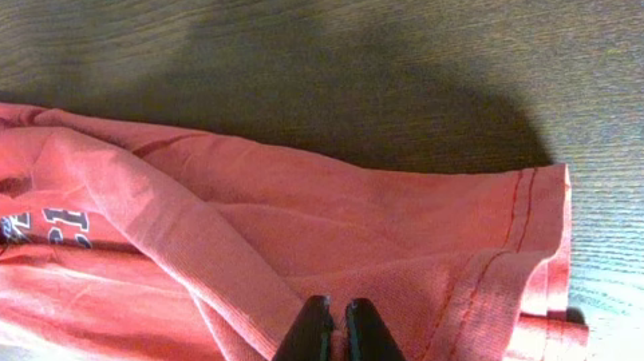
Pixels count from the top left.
Input: How do pixel column 620, row 227 and pixel column 234, row 98 compare, which is closer to the camera?
[1] pixel column 234, row 98
[2] pixel column 620, row 227
Output: 2
